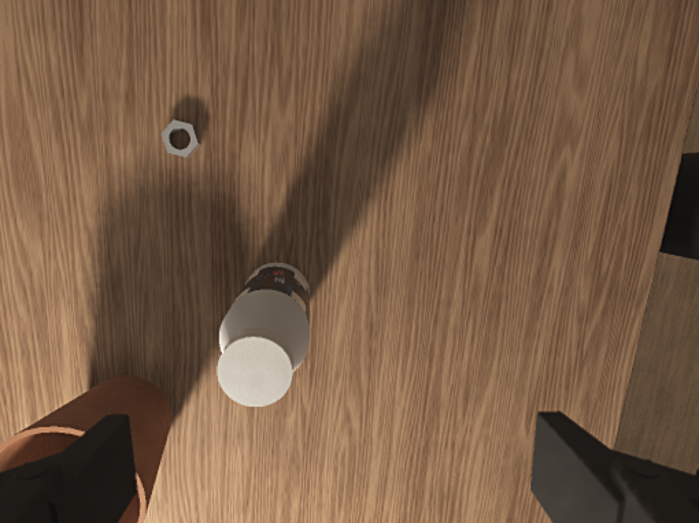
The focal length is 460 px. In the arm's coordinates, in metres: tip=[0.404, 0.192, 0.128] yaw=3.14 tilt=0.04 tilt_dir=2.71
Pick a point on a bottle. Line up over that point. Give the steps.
Bottle: pixel (265, 336)
Going straight down, the gripper lands at: (317, 270)
Gap right in the image ≈ -0.023 m
Gap up in the image ≈ -0.002 m
Image right, in the arm's axes = (cos(yaw), sin(yaw)) = (cos(3.14), sin(3.14)) = (-1.000, 0.002)
Image up, in the arm's axes = (-sin(yaw), cos(yaw)) = (-0.002, -1.000)
Move = gap right * image right + gap up * image up = -0.023 * (-1.000, 0.002) + (-0.002) * (-0.002, -1.000) = (0.023, 0.002) m
Target = tip + move = (0.404, 0.192) + (0.023, 0.002) = (0.427, 0.194) m
Length of the move = sqrt(0.023^2 + 0.002^2) = 0.023 m
Already lined up (within 0.02 m)? 0.023 >= 0.02, so no
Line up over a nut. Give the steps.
Nut: pixel (170, 138)
Going straight down, the gripper lands at: (317, 270)
Gap right in the image ≈ -0.087 m
Gap up in the image ≈ 0.084 m
Image right, in the arm's axes = (cos(yaw), sin(yaw)) = (cos(3.14), sin(3.14)) = (-1.000, 0.002)
Image up, in the arm's axes = (-sin(yaw), cos(yaw)) = (-0.002, -1.000)
Move = gap right * image right + gap up * image up = -0.087 * (-1.000, 0.002) + 0.084 * (-0.002, -1.000) = (0.087, -0.084) m
Target = tip + move = (0.404, 0.192) + (0.087, -0.084) = (0.491, 0.108) m
Length of the move = sqrt(0.087^2 + (-0.084)^2) = 0.121 m
Already lined up (within 0.02 m)? 0.121 >= 0.02, so no
